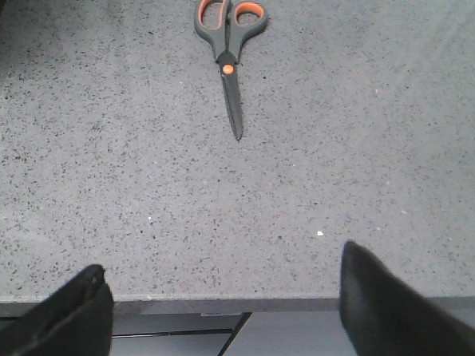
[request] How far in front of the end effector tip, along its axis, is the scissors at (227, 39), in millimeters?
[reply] About 332 mm.
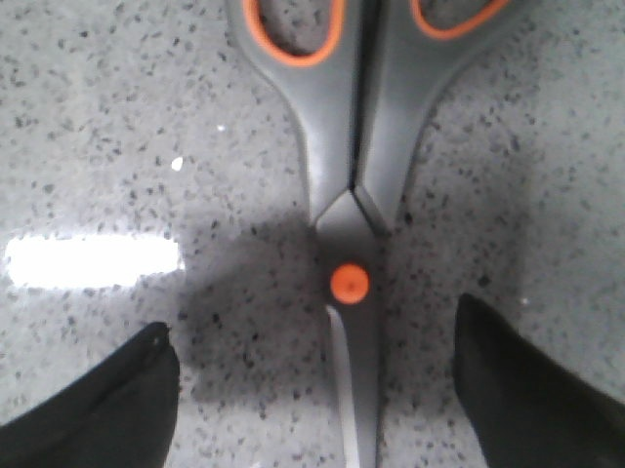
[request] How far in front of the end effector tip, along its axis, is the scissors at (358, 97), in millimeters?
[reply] About 24 mm.
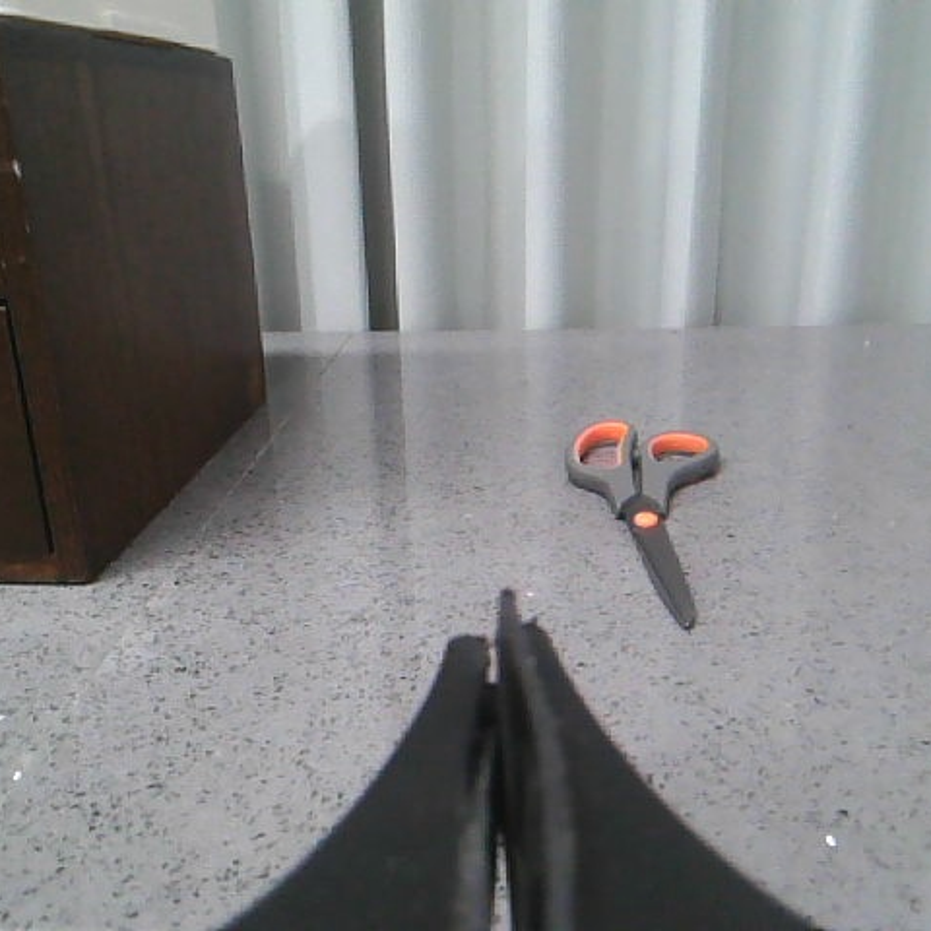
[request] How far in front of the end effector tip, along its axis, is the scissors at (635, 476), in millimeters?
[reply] About 335 mm.
